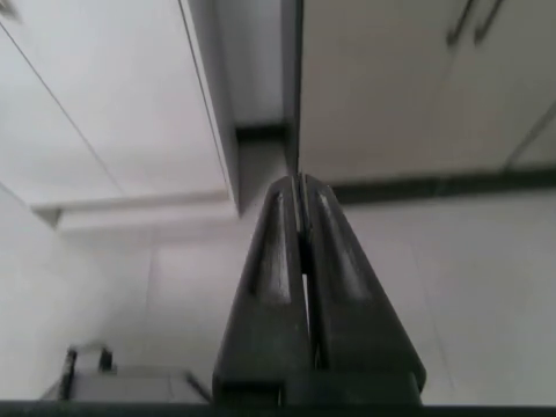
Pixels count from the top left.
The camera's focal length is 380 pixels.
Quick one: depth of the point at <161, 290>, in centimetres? 100.8 centimetres
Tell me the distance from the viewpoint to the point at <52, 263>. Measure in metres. 1.050 metres
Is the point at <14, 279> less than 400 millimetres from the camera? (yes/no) no
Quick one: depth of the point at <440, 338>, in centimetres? 95.5 centimetres
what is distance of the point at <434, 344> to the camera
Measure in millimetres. 953 millimetres
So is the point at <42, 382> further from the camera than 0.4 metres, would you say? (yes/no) yes
